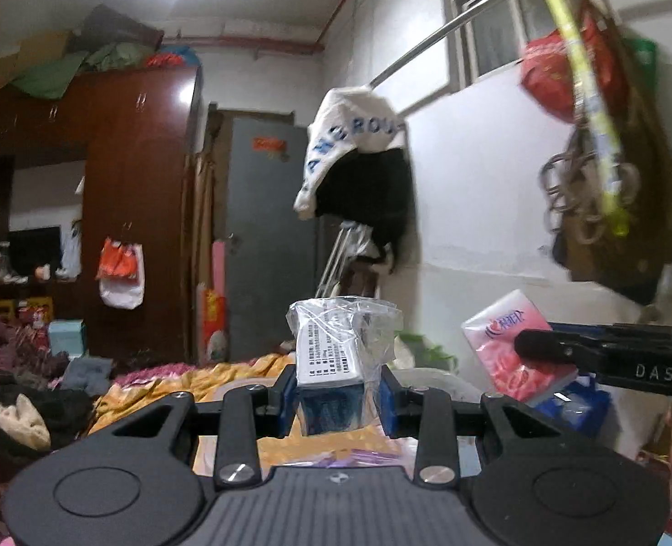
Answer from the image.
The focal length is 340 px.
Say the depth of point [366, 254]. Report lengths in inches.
60.9 inches
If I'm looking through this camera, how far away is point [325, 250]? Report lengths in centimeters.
282.4 centimeters
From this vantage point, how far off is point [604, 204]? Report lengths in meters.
0.388 meters
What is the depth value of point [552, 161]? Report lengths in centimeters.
56.1 centimeters
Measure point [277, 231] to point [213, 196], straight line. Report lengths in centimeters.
61.3 centimeters
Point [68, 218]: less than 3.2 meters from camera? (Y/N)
Y
